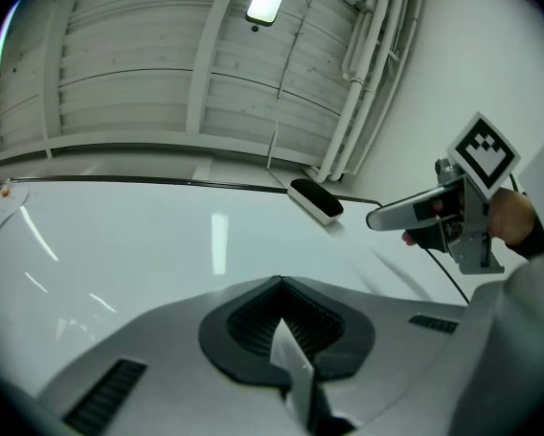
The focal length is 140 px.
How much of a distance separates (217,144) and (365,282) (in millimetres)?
1222

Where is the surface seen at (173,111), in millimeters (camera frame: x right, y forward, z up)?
(-814, 884, 848)

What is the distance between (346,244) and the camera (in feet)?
0.745

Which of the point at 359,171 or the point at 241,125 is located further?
the point at 359,171

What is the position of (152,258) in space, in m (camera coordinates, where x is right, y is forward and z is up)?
(-0.127, 0.130, -0.044)

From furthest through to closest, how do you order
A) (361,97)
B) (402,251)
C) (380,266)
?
(361,97) → (402,251) → (380,266)

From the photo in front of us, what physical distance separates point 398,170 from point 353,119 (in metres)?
0.648

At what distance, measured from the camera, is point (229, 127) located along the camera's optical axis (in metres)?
1.130

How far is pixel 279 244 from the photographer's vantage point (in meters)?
0.194

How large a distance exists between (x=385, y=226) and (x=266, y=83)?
140.2cm

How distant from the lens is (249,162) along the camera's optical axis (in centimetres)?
132.0

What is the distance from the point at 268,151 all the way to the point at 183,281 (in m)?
1.243

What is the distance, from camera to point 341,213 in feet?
0.824

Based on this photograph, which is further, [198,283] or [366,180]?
[366,180]

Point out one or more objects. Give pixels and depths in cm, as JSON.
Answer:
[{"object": "eraser", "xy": [317, 202], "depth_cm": 26.7}]

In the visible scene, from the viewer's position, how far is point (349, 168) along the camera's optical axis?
1.410 meters

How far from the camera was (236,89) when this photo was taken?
0.925 meters

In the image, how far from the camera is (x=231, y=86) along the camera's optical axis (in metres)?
0.900
